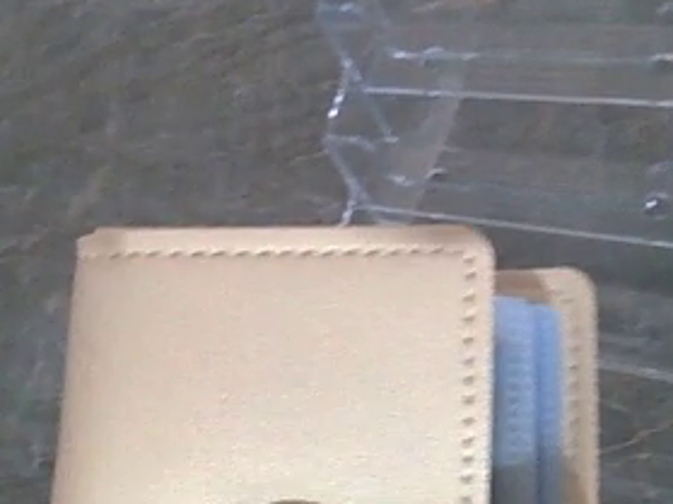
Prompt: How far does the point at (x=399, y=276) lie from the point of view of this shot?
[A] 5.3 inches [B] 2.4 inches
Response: A

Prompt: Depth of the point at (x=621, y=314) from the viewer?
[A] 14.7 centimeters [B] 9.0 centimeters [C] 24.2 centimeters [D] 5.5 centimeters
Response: C

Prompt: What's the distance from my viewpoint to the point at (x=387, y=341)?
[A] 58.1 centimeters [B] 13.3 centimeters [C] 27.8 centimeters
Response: B

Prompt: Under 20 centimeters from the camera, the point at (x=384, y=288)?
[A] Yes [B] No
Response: A

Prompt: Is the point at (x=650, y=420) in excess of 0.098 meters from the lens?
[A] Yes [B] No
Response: A

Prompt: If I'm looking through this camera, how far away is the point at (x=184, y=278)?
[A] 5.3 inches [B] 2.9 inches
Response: A

